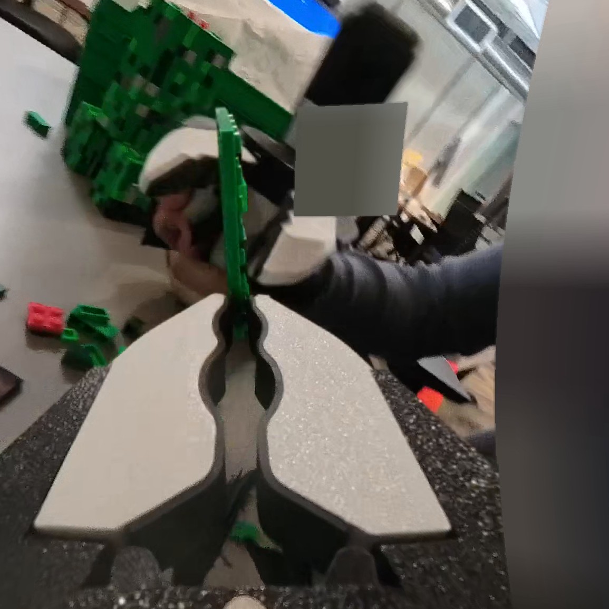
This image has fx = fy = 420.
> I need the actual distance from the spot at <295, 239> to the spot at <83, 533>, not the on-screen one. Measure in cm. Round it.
Around 12 cm
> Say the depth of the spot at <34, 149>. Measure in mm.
Around 326 mm
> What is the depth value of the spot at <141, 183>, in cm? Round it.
Around 14 cm
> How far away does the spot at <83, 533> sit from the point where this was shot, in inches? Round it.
Around 2 in
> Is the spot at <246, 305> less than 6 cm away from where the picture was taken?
No
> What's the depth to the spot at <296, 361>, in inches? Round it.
Around 4 in
